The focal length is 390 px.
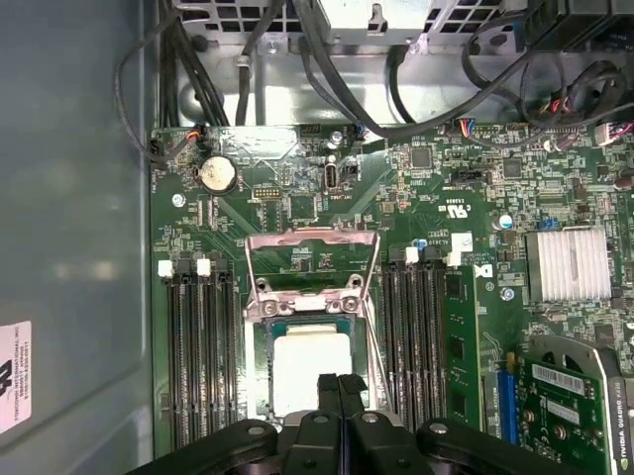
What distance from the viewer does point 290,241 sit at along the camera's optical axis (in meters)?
0.230

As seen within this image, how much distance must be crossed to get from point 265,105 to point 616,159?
0.228 meters

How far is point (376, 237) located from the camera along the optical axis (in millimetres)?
233

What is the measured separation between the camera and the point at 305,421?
10.7 centimetres

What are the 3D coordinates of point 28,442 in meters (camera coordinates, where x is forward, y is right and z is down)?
(0.121, -0.089, 0.063)

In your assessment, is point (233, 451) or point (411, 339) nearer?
point (233, 451)

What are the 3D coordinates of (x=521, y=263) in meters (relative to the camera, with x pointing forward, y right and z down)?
(0.241, 0.127, 0.013)

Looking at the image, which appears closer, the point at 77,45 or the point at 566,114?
the point at 77,45

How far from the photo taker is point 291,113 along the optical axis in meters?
0.252

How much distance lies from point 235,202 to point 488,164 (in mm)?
157

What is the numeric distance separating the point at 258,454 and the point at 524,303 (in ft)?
0.659

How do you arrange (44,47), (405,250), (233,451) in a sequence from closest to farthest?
(233,451)
(44,47)
(405,250)

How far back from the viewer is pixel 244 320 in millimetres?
227

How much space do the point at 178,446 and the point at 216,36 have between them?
247mm

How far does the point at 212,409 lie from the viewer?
221 millimetres

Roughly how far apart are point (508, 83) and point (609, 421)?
196 mm

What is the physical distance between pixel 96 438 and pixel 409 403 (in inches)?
6.34

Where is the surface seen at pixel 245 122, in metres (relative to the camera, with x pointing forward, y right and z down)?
(0.251, -0.044, -0.077)

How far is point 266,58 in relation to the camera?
253 millimetres

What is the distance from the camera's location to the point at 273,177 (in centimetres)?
23.4

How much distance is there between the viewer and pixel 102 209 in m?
0.175

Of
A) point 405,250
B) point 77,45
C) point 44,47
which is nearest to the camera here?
point 44,47
